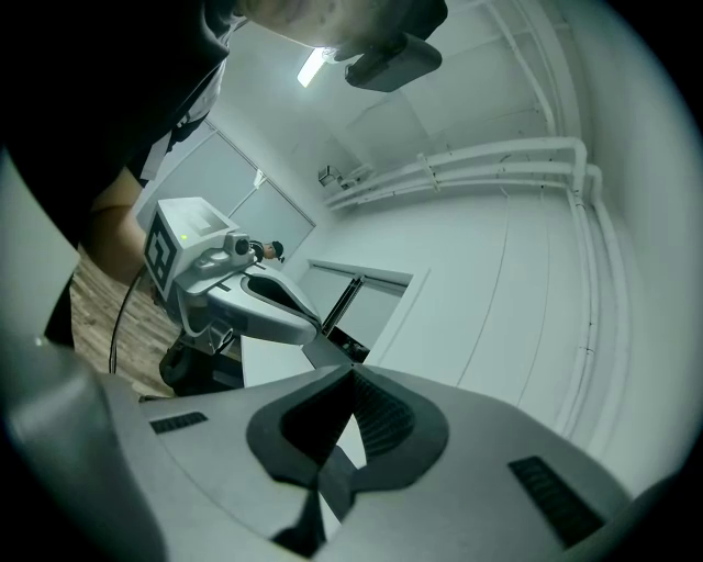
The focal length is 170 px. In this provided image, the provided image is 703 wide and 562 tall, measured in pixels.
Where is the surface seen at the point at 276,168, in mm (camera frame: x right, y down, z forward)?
(-1276, -1877, 2285)

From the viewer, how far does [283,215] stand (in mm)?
2561

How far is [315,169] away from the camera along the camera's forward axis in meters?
2.647

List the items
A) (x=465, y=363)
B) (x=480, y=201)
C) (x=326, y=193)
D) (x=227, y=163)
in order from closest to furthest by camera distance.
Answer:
(x=465, y=363), (x=480, y=201), (x=227, y=163), (x=326, y=193)

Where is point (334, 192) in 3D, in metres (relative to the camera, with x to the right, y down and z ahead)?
(-0.349, -1.631, 2.802)

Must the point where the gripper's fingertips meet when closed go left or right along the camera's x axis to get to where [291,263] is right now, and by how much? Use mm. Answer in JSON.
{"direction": "left", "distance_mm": 1079}

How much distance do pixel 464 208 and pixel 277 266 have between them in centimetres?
274.0

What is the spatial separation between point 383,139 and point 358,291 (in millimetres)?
2348

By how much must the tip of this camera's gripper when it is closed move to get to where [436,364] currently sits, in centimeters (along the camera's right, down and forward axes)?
(47.2, 41.2, 71.3)

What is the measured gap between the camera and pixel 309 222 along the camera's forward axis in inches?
111.40

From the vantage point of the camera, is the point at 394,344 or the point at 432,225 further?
the point at 432,225

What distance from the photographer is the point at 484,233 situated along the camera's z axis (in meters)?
1.060

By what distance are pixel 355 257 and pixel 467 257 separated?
122.2 cm

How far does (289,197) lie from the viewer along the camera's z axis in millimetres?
2527

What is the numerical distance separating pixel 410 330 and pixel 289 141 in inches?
131.94

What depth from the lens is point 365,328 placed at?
1.523 m

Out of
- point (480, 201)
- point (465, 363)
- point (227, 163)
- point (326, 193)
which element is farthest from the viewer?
point (326, 193)

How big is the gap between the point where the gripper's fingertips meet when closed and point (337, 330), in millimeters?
1680

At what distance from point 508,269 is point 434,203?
1.137m

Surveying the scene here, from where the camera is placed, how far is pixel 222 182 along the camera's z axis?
6.254 feet

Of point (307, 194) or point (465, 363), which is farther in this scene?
point (307, 194)

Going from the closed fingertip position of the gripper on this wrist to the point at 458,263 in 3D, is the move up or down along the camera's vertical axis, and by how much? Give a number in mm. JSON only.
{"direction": "up", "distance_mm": 184}

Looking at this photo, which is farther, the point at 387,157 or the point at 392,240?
the point at 387,157

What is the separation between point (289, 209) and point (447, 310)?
273.9 centimetres

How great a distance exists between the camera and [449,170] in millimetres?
1295

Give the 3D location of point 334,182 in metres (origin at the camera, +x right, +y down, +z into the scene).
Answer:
(-0.330, -1.716, 2.609)

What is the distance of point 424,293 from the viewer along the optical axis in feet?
3.708
